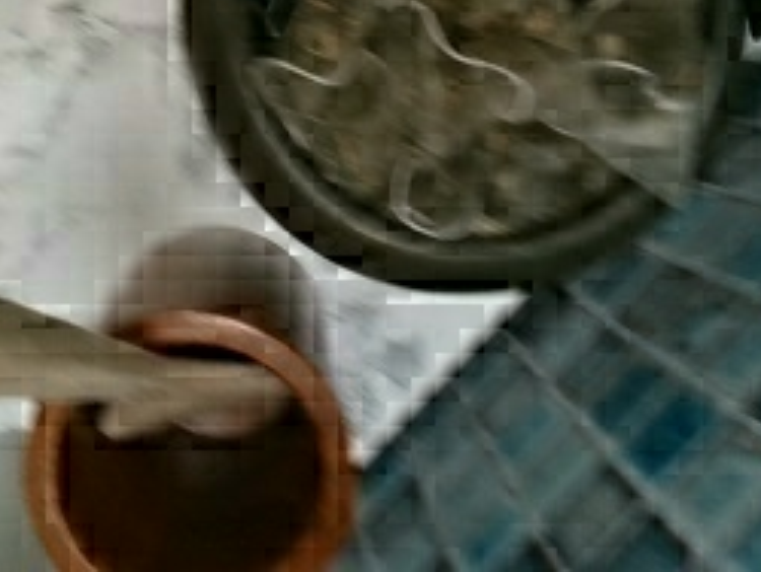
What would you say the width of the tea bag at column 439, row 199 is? 1.0 inches.
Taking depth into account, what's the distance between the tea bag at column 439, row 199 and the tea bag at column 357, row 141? 1.1 inches.
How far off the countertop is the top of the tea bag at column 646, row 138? 6.2 inches.
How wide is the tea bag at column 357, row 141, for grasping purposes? 0.9 inches.
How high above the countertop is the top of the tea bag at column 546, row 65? 6.1 inches.
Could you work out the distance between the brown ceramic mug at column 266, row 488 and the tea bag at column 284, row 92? 5.9 inches.
